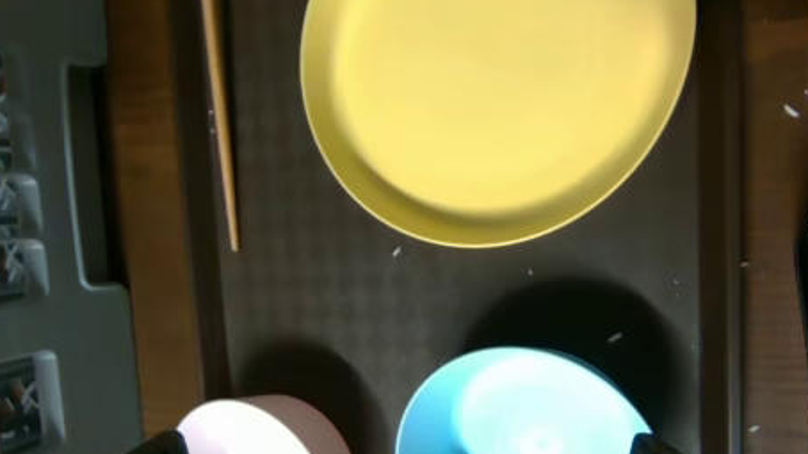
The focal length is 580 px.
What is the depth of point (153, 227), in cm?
38.7
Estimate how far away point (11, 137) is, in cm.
34.2
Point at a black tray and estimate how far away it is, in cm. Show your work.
Position in the image: (337, 317)
Edges: (194, 273), (739, 273)
Span in pixels = 739 − 194 = 545 px
Actual span ≈ 30.5 cm
Distance from the camera = focal length × actual span / span in pixels = 580 × 30.5 / 545 = 32.5 cm
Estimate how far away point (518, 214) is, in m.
0.277
